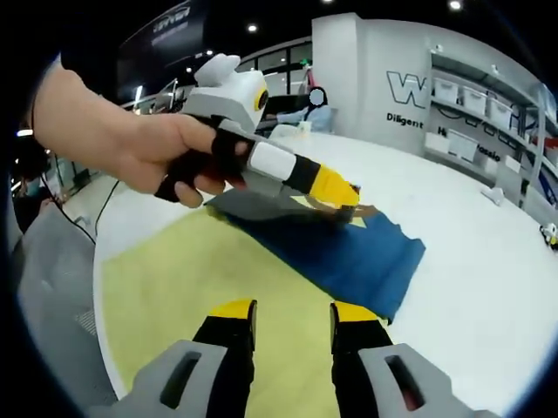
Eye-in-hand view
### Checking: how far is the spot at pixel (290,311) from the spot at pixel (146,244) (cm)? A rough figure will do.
26

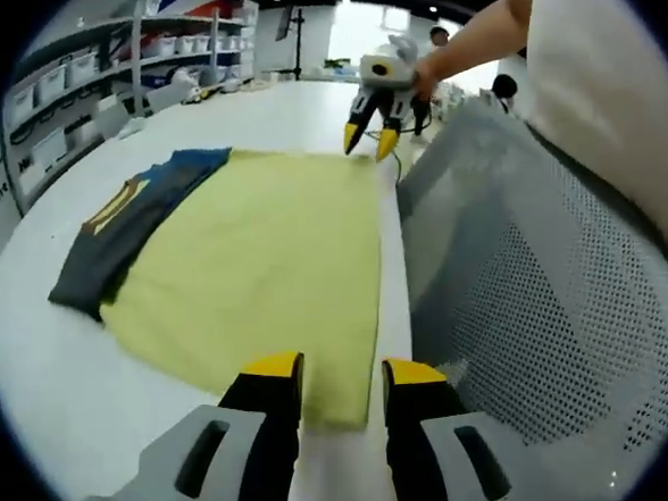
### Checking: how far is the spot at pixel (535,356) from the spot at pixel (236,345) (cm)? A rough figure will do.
20

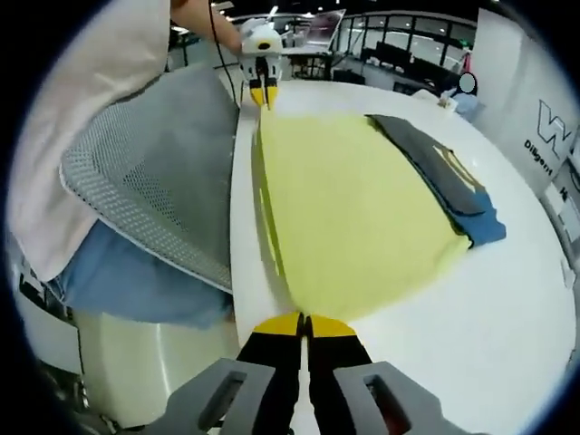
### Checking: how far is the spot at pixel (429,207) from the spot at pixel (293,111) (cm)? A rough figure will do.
33

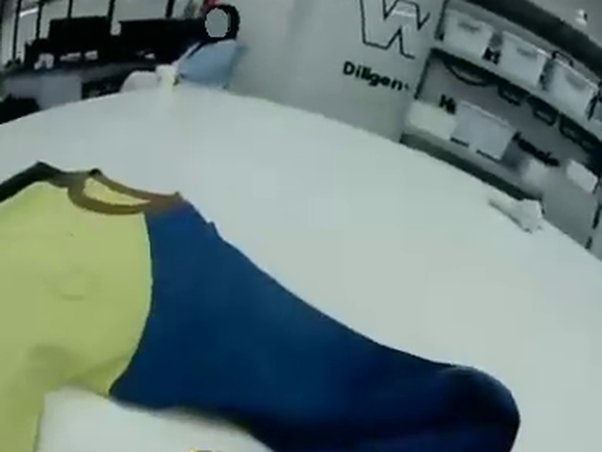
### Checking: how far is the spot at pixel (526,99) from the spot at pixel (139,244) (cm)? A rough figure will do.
268

